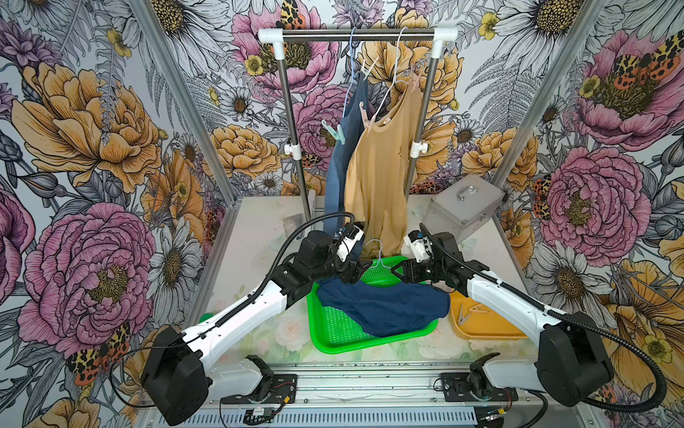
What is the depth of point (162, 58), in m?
0.797
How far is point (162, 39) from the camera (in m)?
0.776
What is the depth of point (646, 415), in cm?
62.0
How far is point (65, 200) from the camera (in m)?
0.544
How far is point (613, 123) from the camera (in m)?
0.688
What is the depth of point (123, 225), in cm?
67.9
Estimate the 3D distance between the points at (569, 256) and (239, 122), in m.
1.189
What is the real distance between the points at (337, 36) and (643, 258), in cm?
85.6
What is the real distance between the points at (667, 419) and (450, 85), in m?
0.997
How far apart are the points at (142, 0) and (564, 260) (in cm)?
140.2
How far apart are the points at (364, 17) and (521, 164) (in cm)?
77.5
